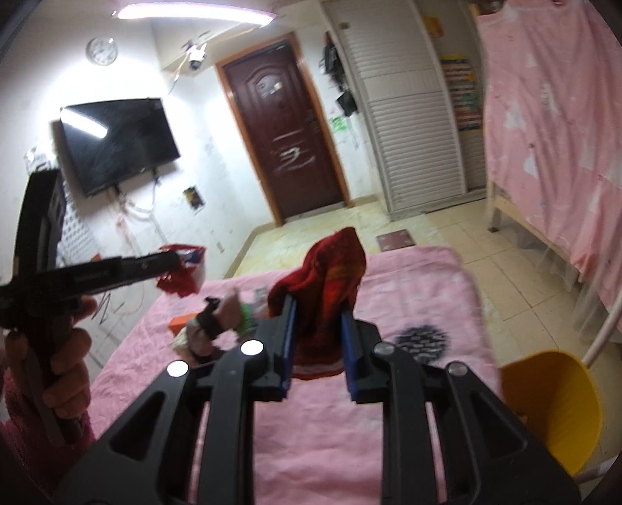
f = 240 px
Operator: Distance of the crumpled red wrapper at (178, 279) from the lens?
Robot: 197 mm
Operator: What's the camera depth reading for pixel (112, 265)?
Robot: 124 mm
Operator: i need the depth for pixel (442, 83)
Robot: 1396 mm
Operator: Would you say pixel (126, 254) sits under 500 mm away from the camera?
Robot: nope
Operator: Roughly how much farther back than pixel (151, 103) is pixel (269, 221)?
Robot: 1582 mm
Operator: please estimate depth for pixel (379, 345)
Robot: 79 mm
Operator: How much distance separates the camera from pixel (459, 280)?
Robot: 254 mm
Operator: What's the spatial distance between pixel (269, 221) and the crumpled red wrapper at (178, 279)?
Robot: 2683 mm
